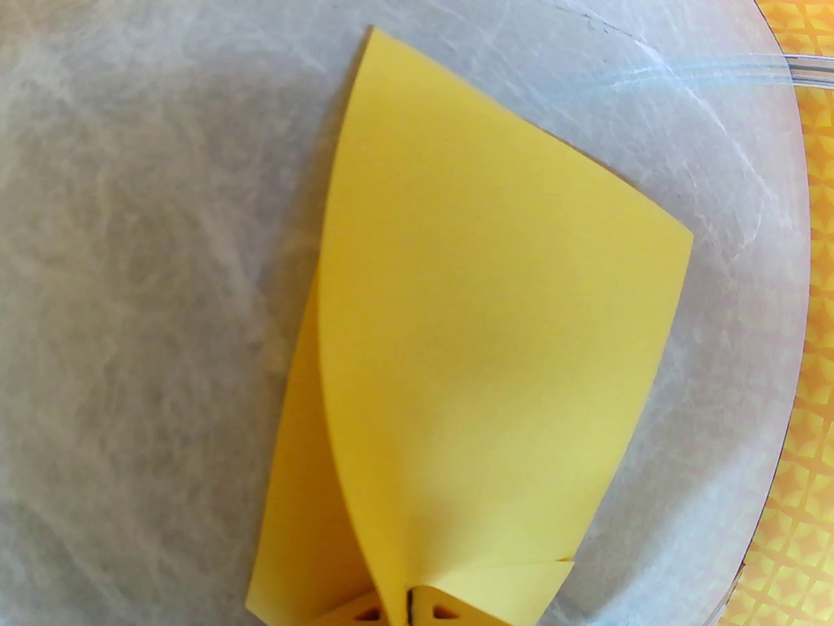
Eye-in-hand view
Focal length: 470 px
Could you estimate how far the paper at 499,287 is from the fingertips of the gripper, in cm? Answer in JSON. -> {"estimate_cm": 6.7}
